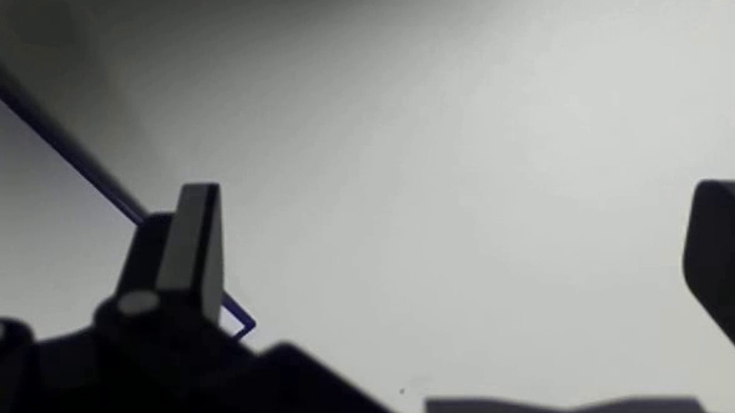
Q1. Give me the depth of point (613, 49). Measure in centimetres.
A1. 33.6

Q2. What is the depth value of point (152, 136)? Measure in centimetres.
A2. 33.6

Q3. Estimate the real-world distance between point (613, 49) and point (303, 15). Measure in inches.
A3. 4.7

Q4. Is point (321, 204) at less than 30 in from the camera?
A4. yes

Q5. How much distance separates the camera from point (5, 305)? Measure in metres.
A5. 0.349

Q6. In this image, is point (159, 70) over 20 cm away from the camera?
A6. yes

